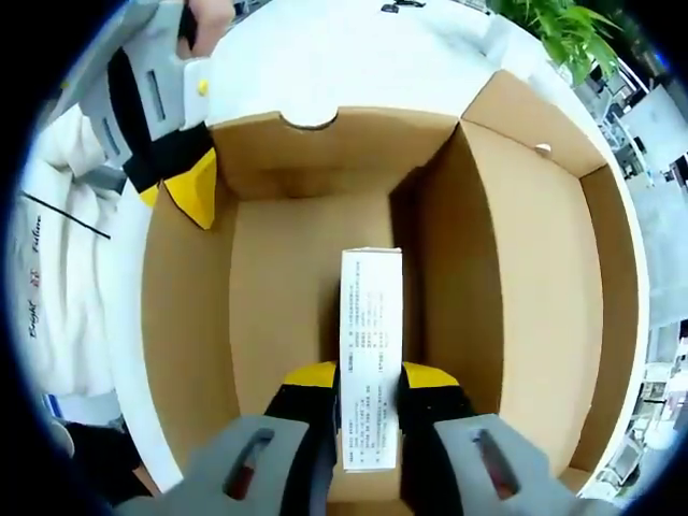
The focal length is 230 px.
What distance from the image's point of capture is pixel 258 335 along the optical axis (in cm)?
14.7

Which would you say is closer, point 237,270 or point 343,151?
point 343,151

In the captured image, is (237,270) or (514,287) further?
(237,270)

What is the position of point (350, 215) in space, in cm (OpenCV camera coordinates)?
(-0.8, -3.6, 17.1)

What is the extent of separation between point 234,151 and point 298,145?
0.122 ft

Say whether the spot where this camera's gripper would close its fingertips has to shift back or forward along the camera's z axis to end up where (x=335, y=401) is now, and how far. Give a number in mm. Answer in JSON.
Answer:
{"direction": "back", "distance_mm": 51}

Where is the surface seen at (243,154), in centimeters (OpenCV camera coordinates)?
(-6.7, -6.2, 10.6)

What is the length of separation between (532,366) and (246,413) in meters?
0.193

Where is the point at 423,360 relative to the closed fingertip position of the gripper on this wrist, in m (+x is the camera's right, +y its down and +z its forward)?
(0.033, 0.015, 0.021)

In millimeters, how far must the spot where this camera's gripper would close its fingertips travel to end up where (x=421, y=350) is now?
41

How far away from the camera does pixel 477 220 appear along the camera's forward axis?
0.093 metres

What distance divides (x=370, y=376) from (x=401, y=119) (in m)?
0.122

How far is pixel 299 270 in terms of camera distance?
0.159m

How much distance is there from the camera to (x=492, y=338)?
0.267 ft

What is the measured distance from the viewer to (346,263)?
102mm

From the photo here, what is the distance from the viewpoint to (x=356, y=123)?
0.095 m

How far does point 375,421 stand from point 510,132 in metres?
0.173

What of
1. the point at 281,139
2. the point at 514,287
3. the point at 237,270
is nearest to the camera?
the point at 514,287

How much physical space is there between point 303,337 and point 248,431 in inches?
4.06

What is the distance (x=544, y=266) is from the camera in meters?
0.086

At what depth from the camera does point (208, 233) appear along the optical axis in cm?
12.2

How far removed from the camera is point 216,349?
4.82 inches

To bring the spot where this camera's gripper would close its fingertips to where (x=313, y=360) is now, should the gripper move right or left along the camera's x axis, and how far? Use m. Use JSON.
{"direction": "left", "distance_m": 0.046}

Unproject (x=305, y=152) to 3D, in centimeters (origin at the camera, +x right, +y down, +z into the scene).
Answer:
(-3.1, -6.2, 11.3)

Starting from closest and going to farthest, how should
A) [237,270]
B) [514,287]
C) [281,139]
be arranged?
1. [514,287]
2. [281,139]
3. [237,270]

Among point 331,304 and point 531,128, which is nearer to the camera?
point 531,128

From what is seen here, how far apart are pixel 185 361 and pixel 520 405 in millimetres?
171
